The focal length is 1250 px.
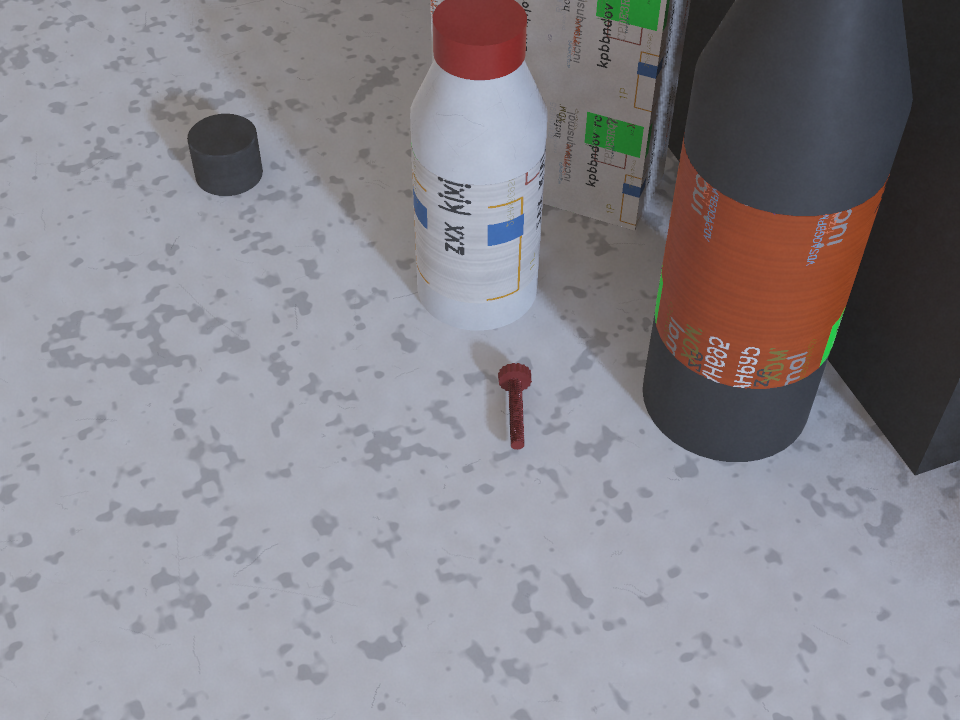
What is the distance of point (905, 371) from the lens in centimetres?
41.9

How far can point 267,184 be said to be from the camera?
1.729 feet

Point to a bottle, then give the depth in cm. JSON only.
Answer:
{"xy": [478, 167], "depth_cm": 41.3}

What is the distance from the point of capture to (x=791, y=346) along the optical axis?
0.390m

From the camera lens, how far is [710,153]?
1.146 ft

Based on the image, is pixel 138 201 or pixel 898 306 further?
pixel 138 201

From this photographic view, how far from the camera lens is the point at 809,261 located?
36.1 cm

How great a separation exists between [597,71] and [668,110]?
0.156 ft

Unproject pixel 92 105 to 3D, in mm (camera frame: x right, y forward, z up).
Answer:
(-173, 561, 114)

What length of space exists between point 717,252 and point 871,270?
0.082m

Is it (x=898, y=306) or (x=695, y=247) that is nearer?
(x=695, y=247)

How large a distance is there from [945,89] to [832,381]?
5.12 inches

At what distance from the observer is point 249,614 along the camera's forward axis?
1.293 ft

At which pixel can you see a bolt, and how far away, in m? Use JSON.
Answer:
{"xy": [515, 385], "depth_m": 0.445}

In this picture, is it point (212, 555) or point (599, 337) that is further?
point (599, 337)

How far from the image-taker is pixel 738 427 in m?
0.420

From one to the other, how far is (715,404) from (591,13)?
0.479 ft

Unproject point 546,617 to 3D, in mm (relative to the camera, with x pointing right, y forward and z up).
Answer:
(21, 394, -81)

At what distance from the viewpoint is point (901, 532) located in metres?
0.416
